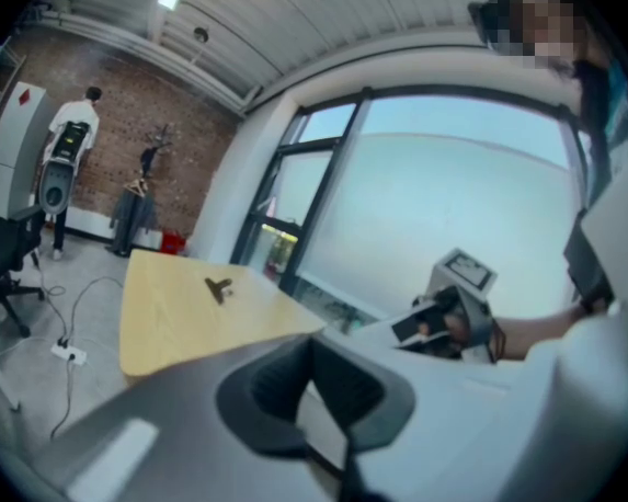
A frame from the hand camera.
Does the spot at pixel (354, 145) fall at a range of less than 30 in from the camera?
no
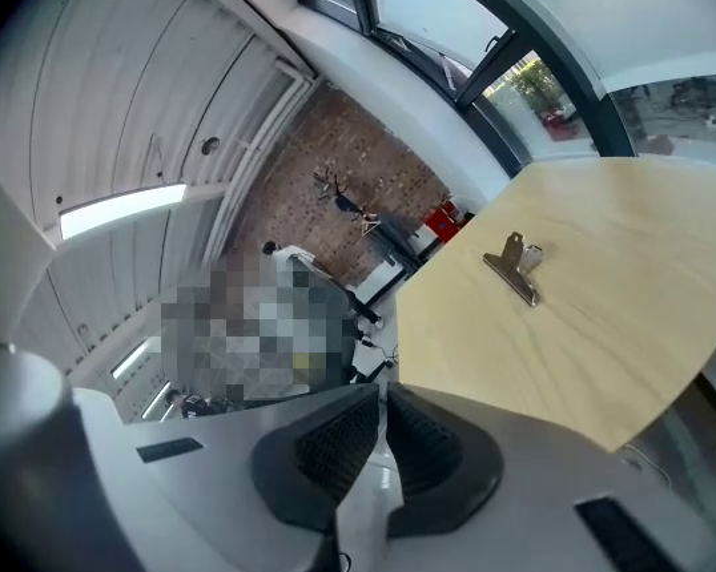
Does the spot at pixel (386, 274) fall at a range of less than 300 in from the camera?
yes
